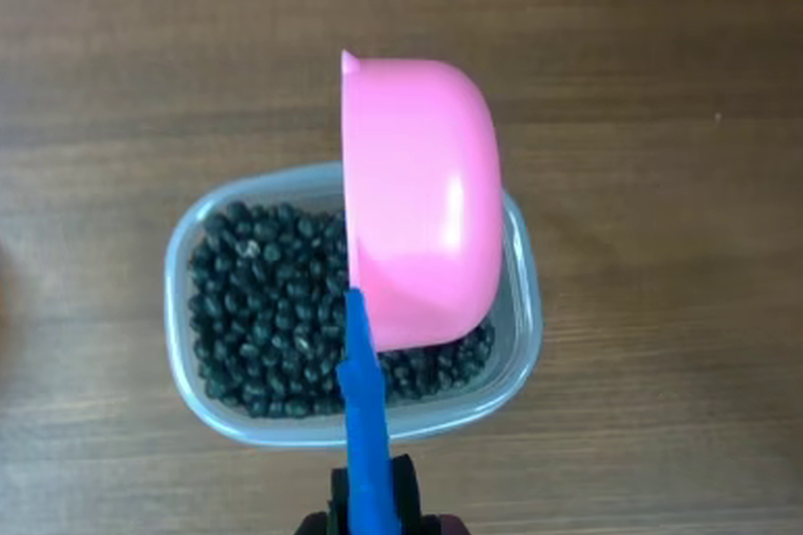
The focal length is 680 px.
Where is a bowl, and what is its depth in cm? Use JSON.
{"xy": [306, 186], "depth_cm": 29.8}
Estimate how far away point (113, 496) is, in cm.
34.4
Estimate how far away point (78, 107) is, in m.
0.376
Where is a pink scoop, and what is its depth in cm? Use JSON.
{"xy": [423, 194], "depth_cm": 13.7}
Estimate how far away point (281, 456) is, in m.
0.350
